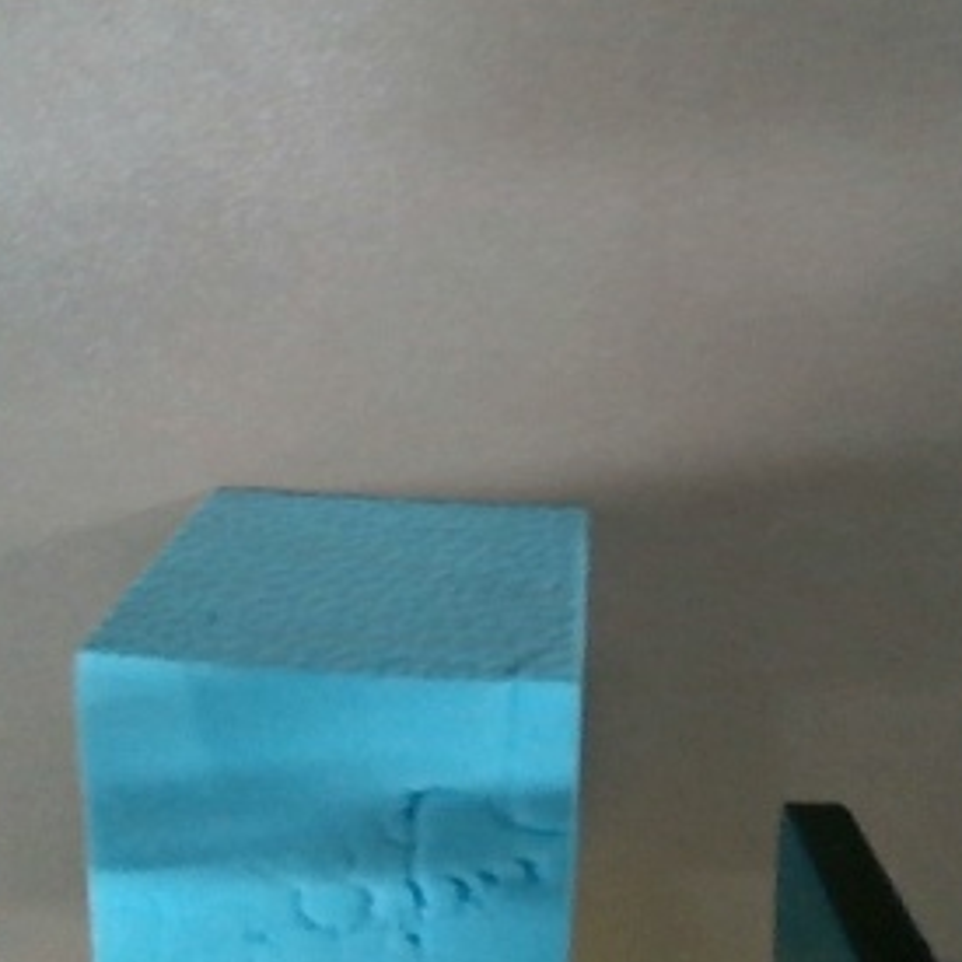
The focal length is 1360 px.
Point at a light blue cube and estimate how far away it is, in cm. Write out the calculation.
Pixel: (341, 851)
Opposite edges: (85, 796), (574, 822)
Size in the image = sqrt((574 - 85)^2 + (822 - 796)^2) = 490 px
Physical size: about 5.8 cm
Distance = focal length * physical size / size in the image = 1360 * 5.8 / 490 = 16.1 cm
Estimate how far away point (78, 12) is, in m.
0.200
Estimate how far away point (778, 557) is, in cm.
20.8
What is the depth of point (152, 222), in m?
0.206
